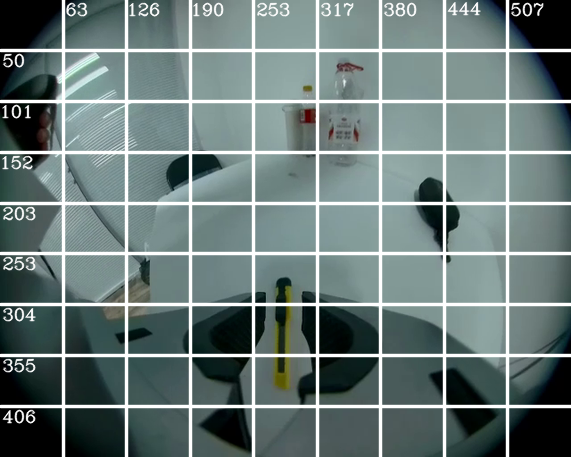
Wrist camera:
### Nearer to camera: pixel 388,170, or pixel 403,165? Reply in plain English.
Pixel 403,165 is nearer.

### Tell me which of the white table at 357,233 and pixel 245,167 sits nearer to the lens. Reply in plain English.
Should be the white table at 357,233.

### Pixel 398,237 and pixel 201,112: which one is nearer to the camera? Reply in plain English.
Going with pixel 398,237.

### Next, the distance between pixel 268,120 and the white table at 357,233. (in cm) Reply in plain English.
Approximately 67.2 cm.

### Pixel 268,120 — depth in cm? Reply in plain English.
Estimated at 55.8 cm.

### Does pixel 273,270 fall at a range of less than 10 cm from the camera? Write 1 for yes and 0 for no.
0

